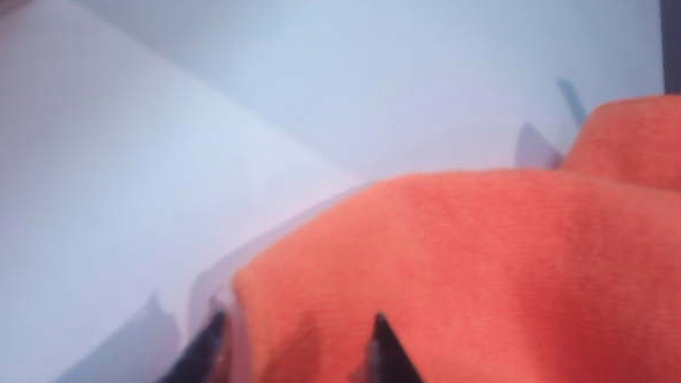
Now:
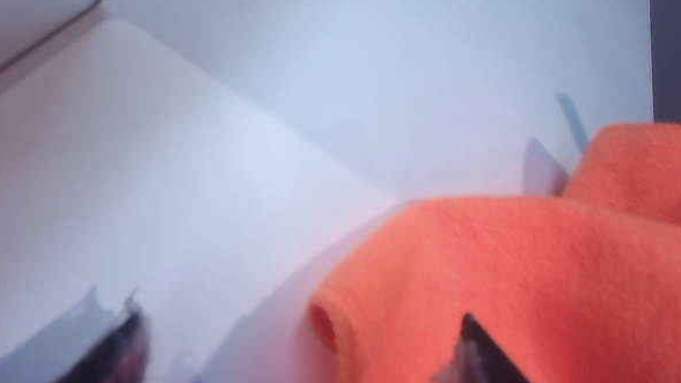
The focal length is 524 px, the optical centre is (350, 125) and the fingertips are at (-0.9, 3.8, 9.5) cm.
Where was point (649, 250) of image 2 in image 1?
[642, 218]
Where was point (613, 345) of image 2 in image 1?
[603, 323]
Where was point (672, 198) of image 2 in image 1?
[670, 171]
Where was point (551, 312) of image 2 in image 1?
[535, 293]
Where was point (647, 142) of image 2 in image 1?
[640, 116]
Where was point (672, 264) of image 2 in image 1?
[668, 232]
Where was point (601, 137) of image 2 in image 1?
[595, 114]
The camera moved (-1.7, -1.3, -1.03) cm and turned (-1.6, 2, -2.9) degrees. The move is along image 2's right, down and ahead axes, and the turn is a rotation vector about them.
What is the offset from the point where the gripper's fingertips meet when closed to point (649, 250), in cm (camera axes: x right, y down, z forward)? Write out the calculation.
Match in image 1: (642, 218)
Lens distortion: small
Corrected for the turn = (642, 218) rotated by (1.6, -2, 2.9) degrees = (613, 215)
Parallax in x = 613 − 649 = -36 px
Pixels from centre = 613 − 350 = 263 px
Depth = (focal length × move right − pixels from centre × move ahead) ÷ parallax = (524 × (-1.7) − 263 × (-1.03)) ÷ (-36) = (-890.8 − (-270.89)) ÷ (-36) = -619.91 ÷ (-36) = 17.2 cm
Right of the camera = (x − centre x) × depth ÷ focal length = (649 − 350) × 17.2 ÷ 524 = 9.8 cm
Down from the camera = (y − centre y) × depth ÷ focal length = (250 − 125) × 17.2 ÷ 524 = 4.1 cm
Offset = (right, down, depth) − fingertips = (9.8, 4.1, 17.2) − (-0.9, 3.8, 9.5) = (10.7, 0.3, 7.7) cm
Between the fingers? no
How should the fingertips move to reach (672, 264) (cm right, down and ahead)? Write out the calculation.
Match in image 1: (668, 232)
Lens distortion: small
Corrected for the turn = (668, 232) rotated by (1.6, -2, 2.9) degrees = (637, 230)
Parallax in x = 637 − 672 = -35 px
Pixels from centre = 637 − 350 = 287 px
Depth = (focal length × move right − pixels from centre × move ahead) ÷ parallax = (524 × (-1.7) − 287 × (-1.03)) ÷ (-35) = (-890.8 − (-295.61)) ÷ (-35) = -595.19 ÷ (-35) = 17.0 cm
Right of the camera = (x − centre x) × depth ÷ focal length = (672 − 350) × 17.0 ÷ 524 = 10.4 cm
Down from the camera = (y − centre y) × depth ÷ focal length = (264 − 125) × 17.0 ÷ 524 = 4.5 cm
Offset = (right, down, depth) − fingertips = (10.4, 4.5, 17.0) − (-0.9, 3.8, 9.5) = (11.3, 0.7, 7.5) cm
Between the fingers? no
